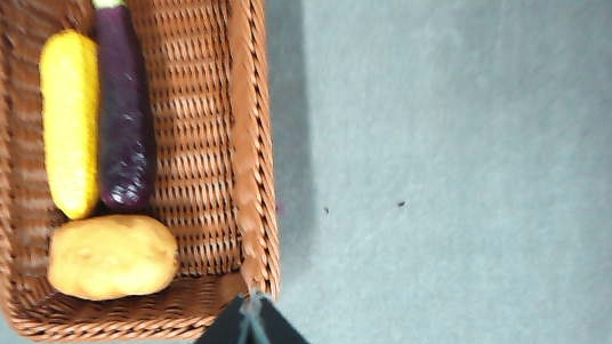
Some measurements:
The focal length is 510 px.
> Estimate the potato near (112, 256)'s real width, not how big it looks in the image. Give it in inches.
about 2.1 inches
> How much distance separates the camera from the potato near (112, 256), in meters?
about 0.323 meters
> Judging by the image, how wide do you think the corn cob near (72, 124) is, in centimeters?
about 3.7 centimeters
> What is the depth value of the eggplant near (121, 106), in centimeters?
about 34.7 centimeters
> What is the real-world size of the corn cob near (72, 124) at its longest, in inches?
about 5.1 inches
